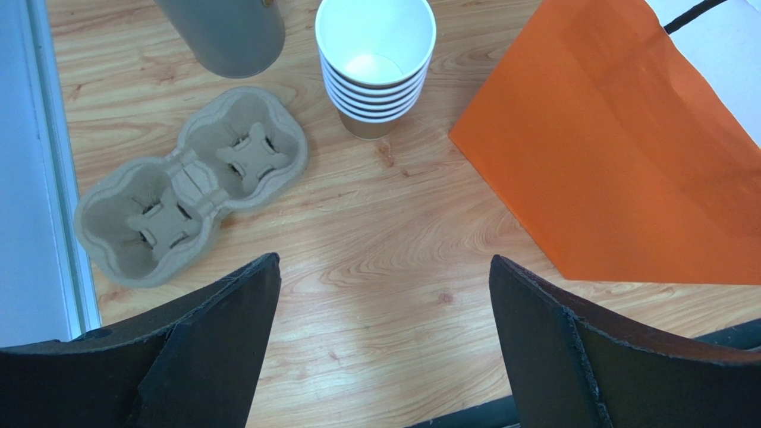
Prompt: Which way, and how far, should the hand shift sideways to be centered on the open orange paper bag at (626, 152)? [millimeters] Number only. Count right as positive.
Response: 146

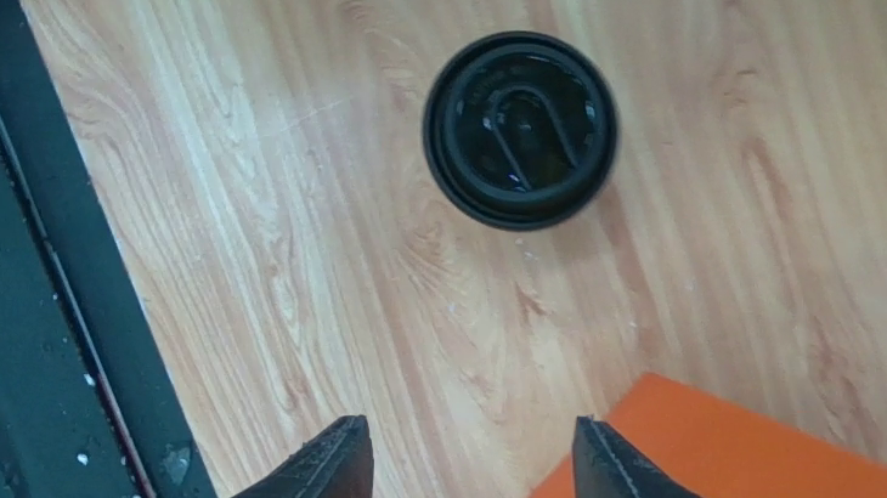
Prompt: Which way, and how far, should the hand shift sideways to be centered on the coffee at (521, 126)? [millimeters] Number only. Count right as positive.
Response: 20

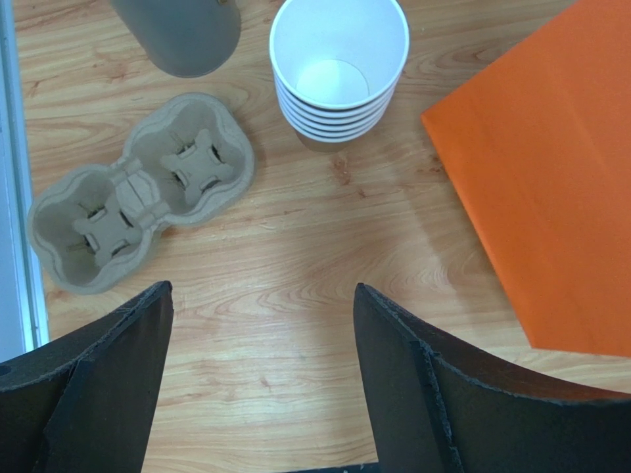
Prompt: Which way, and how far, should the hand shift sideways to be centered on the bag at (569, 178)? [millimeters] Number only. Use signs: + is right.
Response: 179

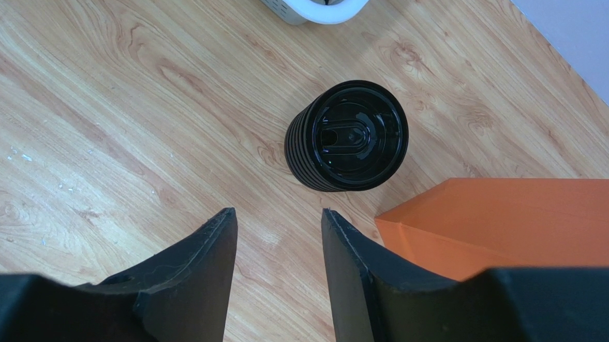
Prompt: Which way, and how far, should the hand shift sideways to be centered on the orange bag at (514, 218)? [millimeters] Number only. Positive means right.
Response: 165

